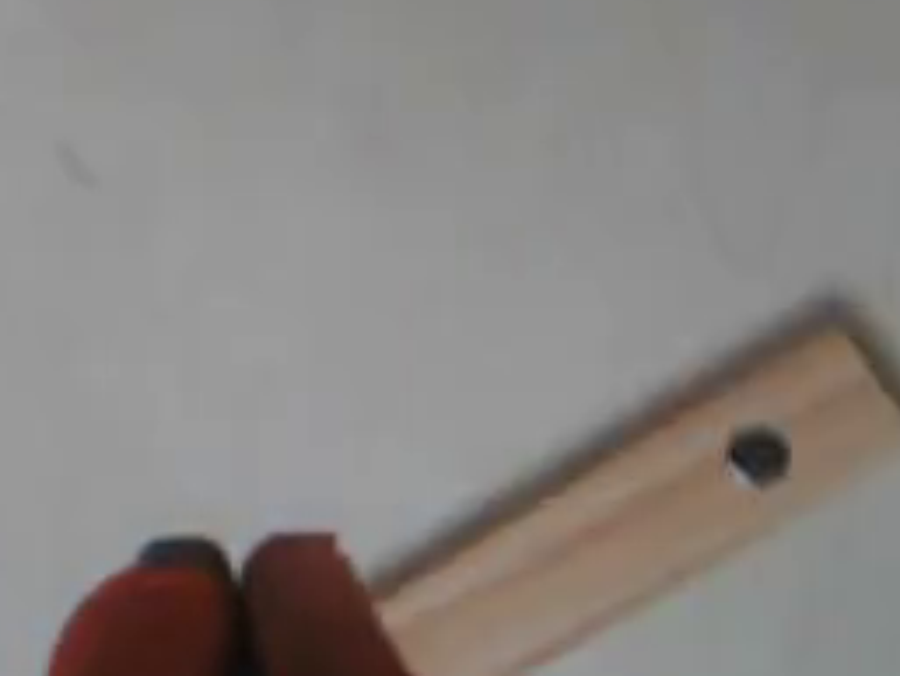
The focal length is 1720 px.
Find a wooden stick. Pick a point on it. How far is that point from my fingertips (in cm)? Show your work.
Where the fingertips would meet: at (247, 661), depth ≈ 12.0 cm
Wooden stick: at (796, 422), depth ≈ 22.5 cm
Ahead = object depth − fingertip depth = 22.5 − 12.0 = 10.5 cm
Right of the fingertips ≈ 7.3 cm
Down from the fingertips ≈ -0.3 cm
Total distance = √(ahead² + right² + down²) = √(10.5² + 7.3² + (-0.3)²) = 12.8 cm
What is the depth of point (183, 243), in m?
0.236
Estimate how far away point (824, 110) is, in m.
0.226
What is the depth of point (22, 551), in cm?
23.9
